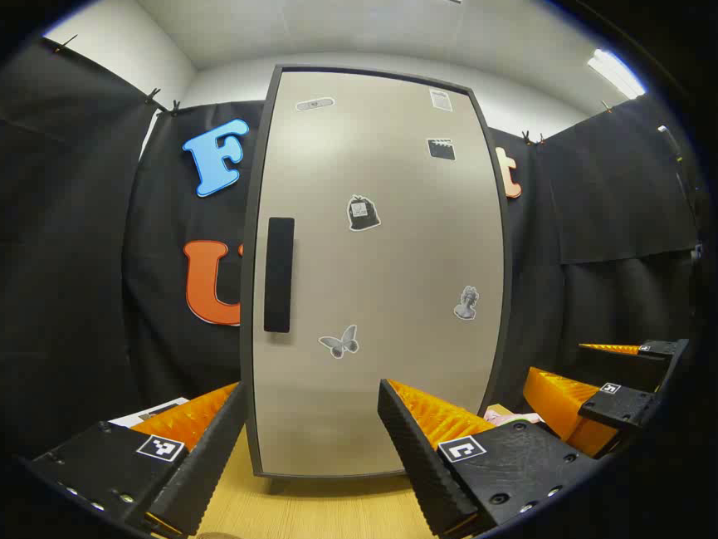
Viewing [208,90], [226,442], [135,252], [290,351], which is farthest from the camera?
[208,90]

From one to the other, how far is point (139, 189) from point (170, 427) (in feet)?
3.064

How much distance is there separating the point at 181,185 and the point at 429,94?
0.811m

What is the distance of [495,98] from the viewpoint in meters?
1.148

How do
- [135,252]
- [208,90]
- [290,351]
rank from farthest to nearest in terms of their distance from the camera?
[208,90]
[135,252]
[290,351]

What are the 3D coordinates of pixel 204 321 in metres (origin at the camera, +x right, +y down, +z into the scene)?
(-0.488, 0.194, 0.730)

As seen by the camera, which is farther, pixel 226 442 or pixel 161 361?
pixel 161 361

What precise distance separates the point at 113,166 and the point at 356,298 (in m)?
0.855

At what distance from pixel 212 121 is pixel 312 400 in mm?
1038

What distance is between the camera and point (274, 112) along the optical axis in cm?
31.2

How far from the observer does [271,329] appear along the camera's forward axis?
28.4cm

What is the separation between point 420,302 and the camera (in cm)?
34.0

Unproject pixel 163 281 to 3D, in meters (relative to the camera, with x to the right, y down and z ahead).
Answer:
(-0.625, 0.044, 0.689)

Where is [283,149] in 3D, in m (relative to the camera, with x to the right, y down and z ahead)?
(-0.096, -0.183, 0.313)

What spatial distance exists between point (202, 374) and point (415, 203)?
87.2 centimetres

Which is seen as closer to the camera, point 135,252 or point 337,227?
point 337,227

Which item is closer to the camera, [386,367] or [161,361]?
[386,367]

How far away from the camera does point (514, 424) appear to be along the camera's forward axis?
74 mm

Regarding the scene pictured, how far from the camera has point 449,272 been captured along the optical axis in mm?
350

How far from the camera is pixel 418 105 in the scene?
0.353 metres

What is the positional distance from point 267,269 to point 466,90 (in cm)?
51.5

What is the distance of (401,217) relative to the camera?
1.110 feet

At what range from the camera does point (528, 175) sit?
3.520 ft
